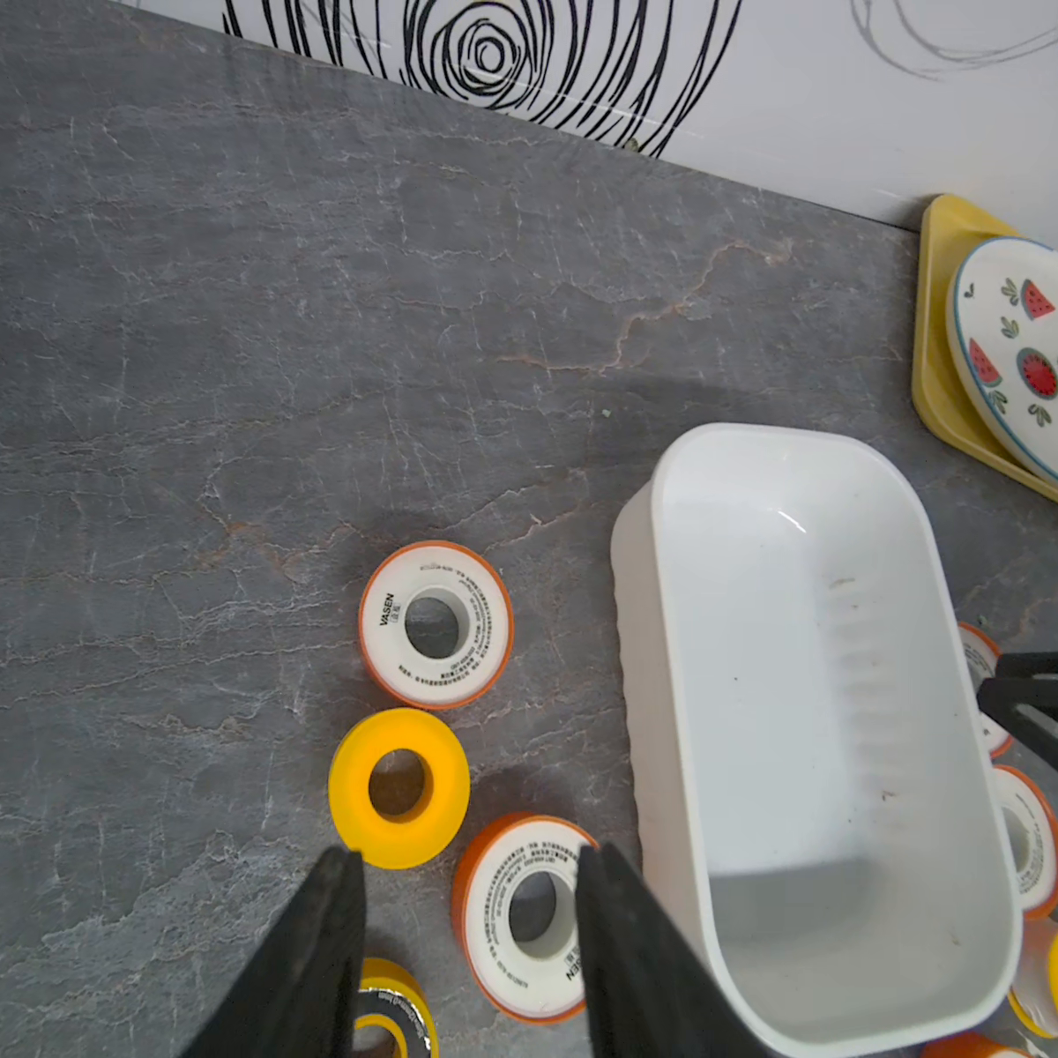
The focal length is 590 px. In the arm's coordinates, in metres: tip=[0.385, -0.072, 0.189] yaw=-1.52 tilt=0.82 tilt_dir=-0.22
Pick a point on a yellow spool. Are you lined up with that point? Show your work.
Yellow spool: at (398, 787)
Spot straight below the gripper: (363, 793)
Gap right in the image ≈ 0.018 m
Gap up in the image ≈ 0.001 m
Image right, in the arm's axes = (cos(yaw), sin(yaw)) = (cos(-1.52), sin(-1.52)) = (0.051, -0.999)
Image up, in the arm's axes = (-sin(yaw), cos(yaw)) = (0.999, 0.051)
Move = gap right · image right + gap up · image up = 0.018 · (0.051, -0.999) + 0.001 · (0.999, 0.051) = (0.002, -0.018) m
Target = tip + move = (0.385, -0.072) + (0.002, -0.018) = (0.387, -0.090) m
Length of the move = √(0.002² + (-0.018)²) = 0.018 m
Lined up (within 0.02 m)? 0.018 < 0.02, so yes
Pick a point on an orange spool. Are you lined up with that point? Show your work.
Orange spool: at (527, 917)
Spot straight below the gripper: (363, 793)
Gap right in the image ≈ 0.078 m
Gap up in the image ≈ -0.052 m
Image right, in the arm's axes = (cos(yaw), sin(yaw)) = (cos(-1.52), sin(-1.52)) = (0.051, -0.999)
Image up, in the arm's axes = (-sin(yaw), cos(yaw)) = (0.999, 0.051)
Move = gap right · image right + gap up · image up = 0.078 · (0.051, -0.999) + (-0.052) · (0.999, 0.051) = (-0.048, -0.081) m
Target = tip + move = (0.385, -0.072) + (-0.048, -0.081) = (0.337, -0.153) m
Length of the move = √((-0.048)² + (-0.081)²) = 0.094 m
Lined up (within 0.02 m)? 0.094 ≥ 0.02, so no
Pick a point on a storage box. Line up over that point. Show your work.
Storage box: at (818, 689)
Spot straight below the gripper: (363, 793)
Gap right in the image ≈ 0.253 m
Gap up in the image ≈ 0.044 m
Image right, in the arm's axes = (cos(yaw), sin(yaw)) = (cos(-1.52), sin(-1.52)) = (0.051, -0.999)
Image up, in the arm's axes = (-sin(yaw), cos(yaw)) = (0.999, 0.051)
Move = gap right · image right + gap up · image up = 0.253 · (0.051, -0.999) + 0.044 · (0.999, 0.051) = (0.057, -0.251) m
Target = tip + move = (0.385, -0.072) + (0.057, -0.251) = (0.442, -0.323) m
Length of the move = √(0.057² + (-0.251)²) = 0.257 m
Lined up before moving (within 0.02 m)? 0.257 ≥ 0.02, so no
